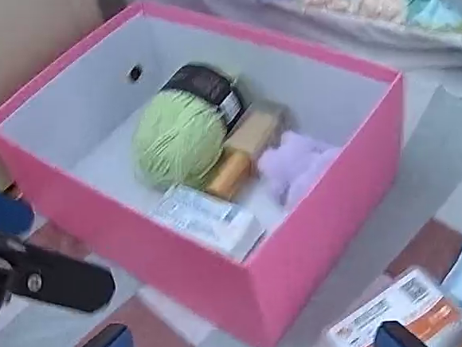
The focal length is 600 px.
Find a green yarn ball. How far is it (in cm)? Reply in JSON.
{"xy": [181, 133], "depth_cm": 49.1}
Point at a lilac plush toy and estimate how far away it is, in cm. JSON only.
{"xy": [291, 165], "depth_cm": 48.5}
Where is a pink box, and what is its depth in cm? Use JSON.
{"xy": [61, 136], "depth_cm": 54.5}
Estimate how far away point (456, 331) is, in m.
0.379
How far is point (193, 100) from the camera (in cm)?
50.2
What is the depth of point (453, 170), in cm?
49.4
